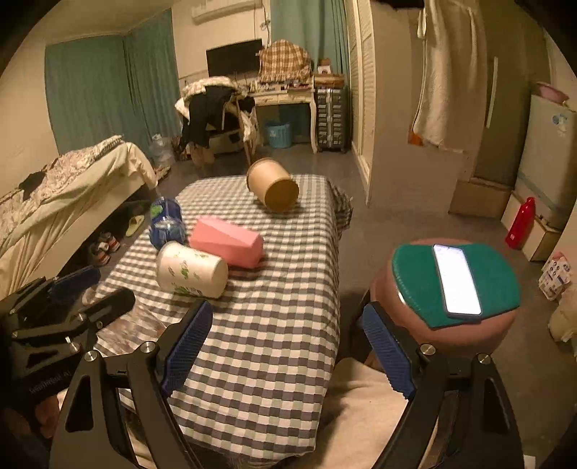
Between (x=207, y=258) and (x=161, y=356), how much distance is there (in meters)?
0.21

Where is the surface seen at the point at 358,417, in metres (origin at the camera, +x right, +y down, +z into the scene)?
(0.096, 0.242, 0.226)

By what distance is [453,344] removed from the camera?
245 mm

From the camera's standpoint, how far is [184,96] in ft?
4.53

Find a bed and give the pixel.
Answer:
(72, 188)

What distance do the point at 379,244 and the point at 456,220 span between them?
0.69m

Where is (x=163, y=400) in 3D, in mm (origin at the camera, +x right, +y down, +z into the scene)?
(-37, 47, 46)

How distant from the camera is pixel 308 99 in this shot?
191.4 cm

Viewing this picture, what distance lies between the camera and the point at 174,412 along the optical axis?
6.28 inches

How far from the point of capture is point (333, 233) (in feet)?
1.30

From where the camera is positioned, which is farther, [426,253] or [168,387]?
[426,253]

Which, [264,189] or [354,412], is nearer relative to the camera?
[354,412]

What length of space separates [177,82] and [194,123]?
181.5 cm

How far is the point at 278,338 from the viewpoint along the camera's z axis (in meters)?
0.23

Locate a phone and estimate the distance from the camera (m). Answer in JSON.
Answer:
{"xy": [457, 279], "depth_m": 0.305}

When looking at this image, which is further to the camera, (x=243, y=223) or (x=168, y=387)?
(x=243, y=223)

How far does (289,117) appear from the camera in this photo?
2.35 meters

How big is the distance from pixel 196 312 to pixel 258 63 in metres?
2.90

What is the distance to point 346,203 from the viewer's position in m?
0.63
